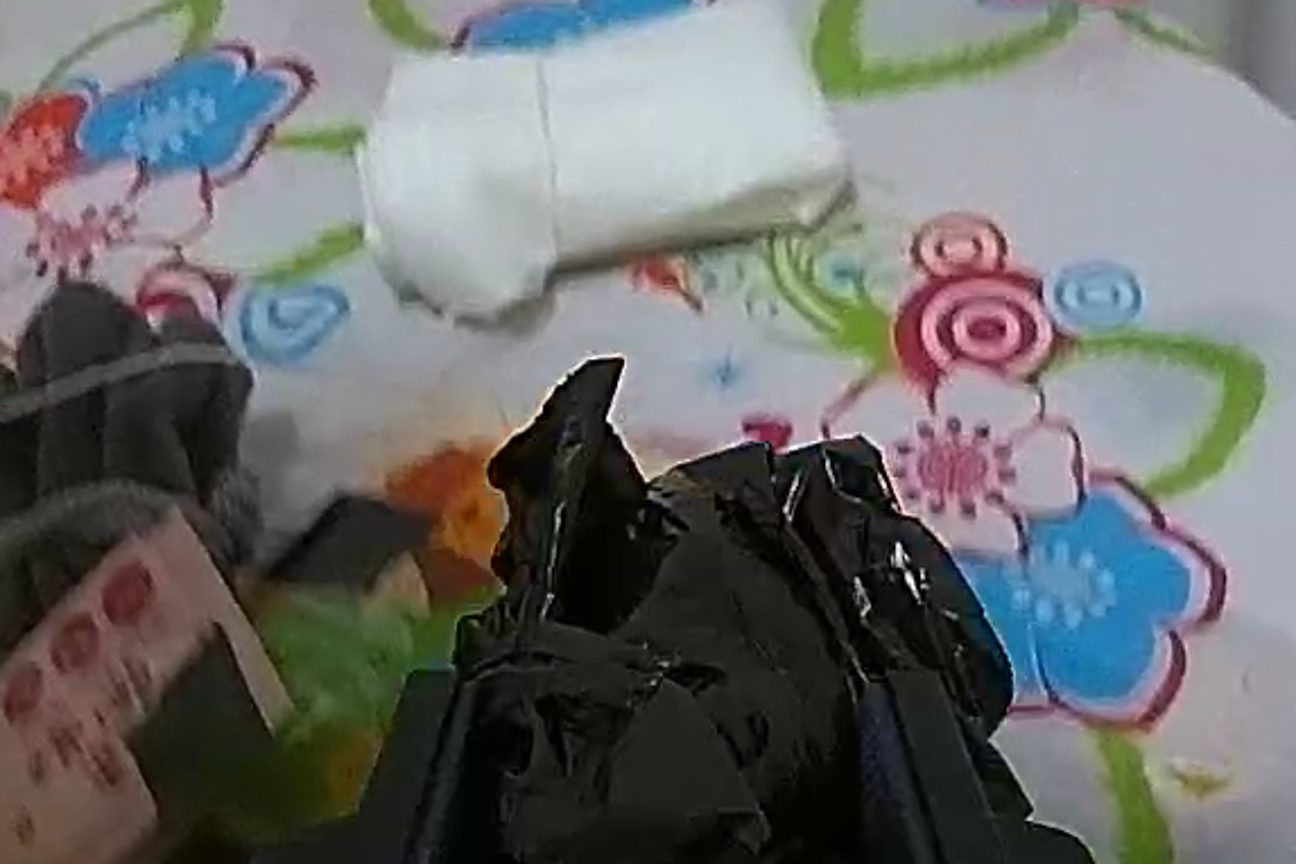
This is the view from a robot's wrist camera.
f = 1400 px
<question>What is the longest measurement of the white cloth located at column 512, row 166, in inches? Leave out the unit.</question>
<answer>3.4</answer>
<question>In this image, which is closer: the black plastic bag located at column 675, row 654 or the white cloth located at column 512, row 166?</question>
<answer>black plastic bag</answer>
